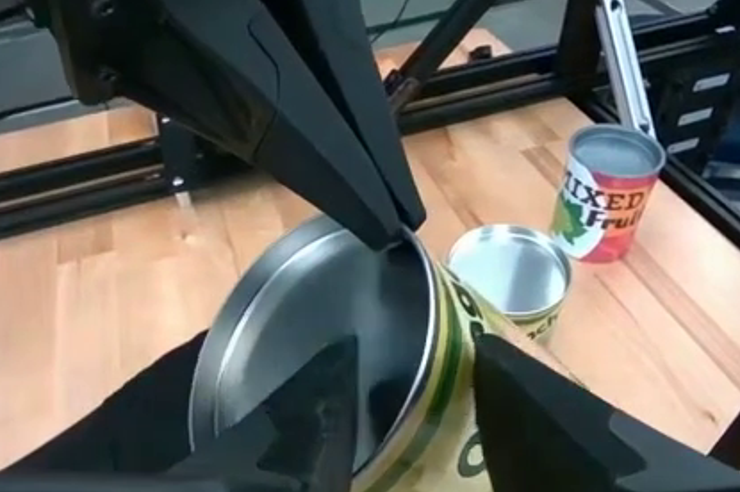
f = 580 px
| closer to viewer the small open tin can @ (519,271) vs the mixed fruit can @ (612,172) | the small open tin can |
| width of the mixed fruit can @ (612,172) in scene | 5.9 cm |
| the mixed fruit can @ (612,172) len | 10.0 cm |
